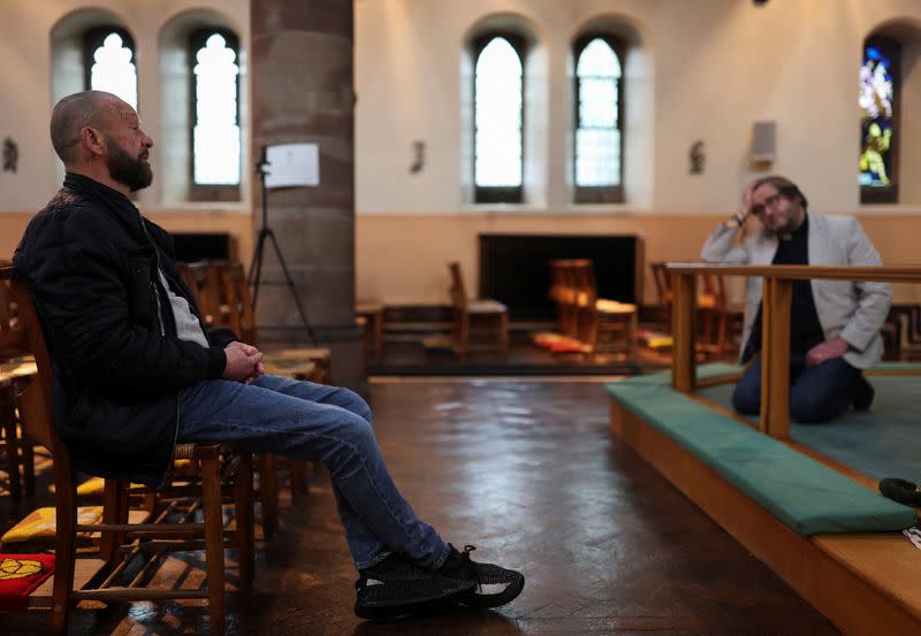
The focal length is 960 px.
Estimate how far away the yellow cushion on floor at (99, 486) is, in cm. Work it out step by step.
Edges: (77, 490), (145, 485)
Physical size ≈ 23.0 cm
Apparent size = √((145 - 77)² + (490 - 485)²) = 68 px
Depth = focal length × physical size / apparent size = 960 × 23.0 / 68 = 324.7 cm
